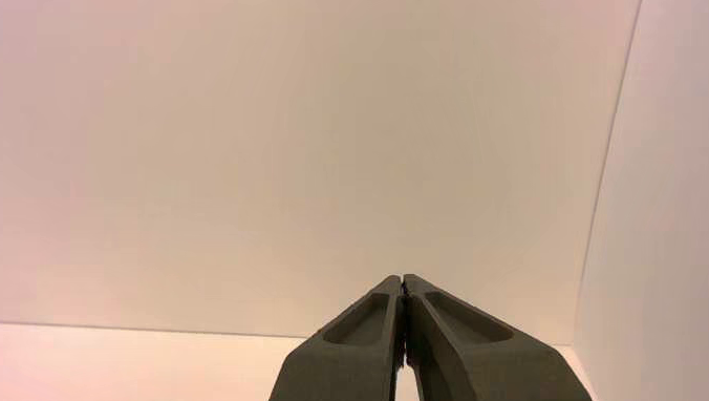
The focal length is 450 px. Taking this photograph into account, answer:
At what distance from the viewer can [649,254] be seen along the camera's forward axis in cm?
47.2

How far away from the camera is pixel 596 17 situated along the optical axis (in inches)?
19.53

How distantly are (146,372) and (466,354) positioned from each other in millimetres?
669

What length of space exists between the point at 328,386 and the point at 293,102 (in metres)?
0.512

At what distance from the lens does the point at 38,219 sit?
65.5cm

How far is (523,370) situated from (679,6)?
20.64 inches

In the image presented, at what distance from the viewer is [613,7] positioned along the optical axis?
1.611 feet

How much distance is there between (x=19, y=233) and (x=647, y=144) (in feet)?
2.765

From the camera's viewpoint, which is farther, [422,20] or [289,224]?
[289,224]

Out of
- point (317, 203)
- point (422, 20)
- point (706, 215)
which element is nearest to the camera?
point (706, 215)

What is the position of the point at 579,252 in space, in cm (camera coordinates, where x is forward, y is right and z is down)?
(60.0, 31.2, 7.2)

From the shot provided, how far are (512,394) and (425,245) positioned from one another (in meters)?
0.550

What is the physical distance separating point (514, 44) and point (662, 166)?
8.28 inches

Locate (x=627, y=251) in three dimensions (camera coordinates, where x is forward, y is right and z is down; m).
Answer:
(0.514, 0.327, 0.061)

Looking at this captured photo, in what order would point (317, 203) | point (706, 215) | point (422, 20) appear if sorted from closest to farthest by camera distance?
point (706, 215), point (422, 20), point (317, 203)

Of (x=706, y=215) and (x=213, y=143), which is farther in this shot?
(x=213, y=143)

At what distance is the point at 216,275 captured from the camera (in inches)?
26.08

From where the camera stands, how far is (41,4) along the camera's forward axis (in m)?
0.543

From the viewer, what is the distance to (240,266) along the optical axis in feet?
2.140

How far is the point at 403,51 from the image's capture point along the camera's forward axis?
1.723ft

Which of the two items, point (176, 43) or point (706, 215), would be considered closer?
point (706, 215)

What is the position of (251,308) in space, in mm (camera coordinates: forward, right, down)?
(679, -155, 163)

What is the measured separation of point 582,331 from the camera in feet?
2.033
